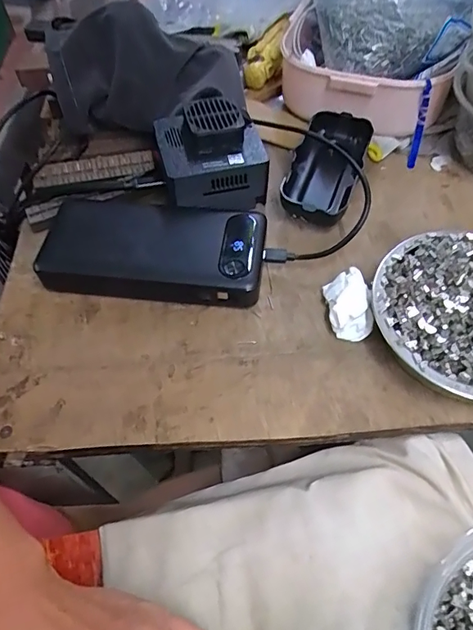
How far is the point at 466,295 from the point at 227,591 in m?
0.218

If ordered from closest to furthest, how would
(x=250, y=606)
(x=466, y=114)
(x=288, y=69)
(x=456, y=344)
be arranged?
(x=250, y=606) < (x=456, y=344) < (x=466, y=114) < (x=288, y=69)

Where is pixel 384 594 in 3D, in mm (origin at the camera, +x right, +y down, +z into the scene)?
(79, 150, 249)

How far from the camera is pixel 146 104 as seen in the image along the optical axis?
38.3 centimetres

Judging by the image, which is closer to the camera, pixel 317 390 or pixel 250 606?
pixel 250 606

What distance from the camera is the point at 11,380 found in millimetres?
298

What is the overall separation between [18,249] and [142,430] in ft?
0.607

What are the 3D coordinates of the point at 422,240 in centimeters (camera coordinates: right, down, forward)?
(12.4, -4.9, 31.1)

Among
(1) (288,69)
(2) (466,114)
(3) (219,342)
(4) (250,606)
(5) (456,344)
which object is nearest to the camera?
(4) (250,606)

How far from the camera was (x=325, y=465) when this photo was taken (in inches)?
12.37

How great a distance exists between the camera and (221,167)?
0.332 m

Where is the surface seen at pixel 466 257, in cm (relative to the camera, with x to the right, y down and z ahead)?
(14.8, -3.7, 29.8)

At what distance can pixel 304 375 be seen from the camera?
29.2cm

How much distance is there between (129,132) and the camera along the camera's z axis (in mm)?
404

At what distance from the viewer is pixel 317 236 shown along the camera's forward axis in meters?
0.357

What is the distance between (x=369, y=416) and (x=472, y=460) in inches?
3.18

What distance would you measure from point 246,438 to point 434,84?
0.990 feet

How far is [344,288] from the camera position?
0.303 meters

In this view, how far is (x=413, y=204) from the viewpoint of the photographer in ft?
1.205

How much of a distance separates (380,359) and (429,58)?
268 mm

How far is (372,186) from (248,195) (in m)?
0.106

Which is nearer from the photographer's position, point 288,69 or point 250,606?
point 250,606
